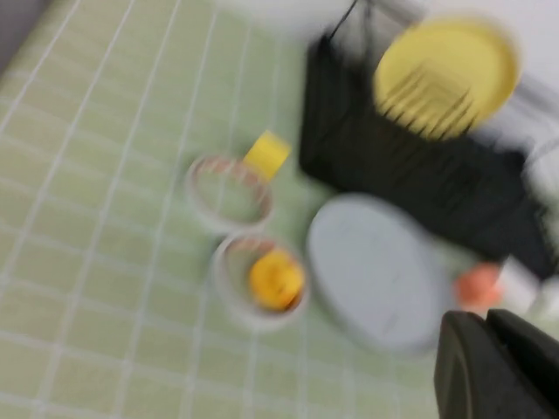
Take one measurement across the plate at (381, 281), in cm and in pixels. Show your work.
True size ≈ 18.9 cm
Edges: (342, 195), (414, 351)
Size in pixels = sqrt((414 - 342)^2 + (351 - 195)^2) = 172 px
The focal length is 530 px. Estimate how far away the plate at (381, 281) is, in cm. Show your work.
Distance = focal length * true size / size in pixels = 530 * 18.9 / 172 = 58.2 cm
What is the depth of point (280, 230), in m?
0.535
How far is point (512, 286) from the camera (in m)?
0.641
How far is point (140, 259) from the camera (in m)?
0.434
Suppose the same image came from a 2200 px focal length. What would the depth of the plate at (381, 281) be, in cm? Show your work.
Distance = focal length * true size / size in pixels = 2200 * 18.9 / 172 = 241.7 cm
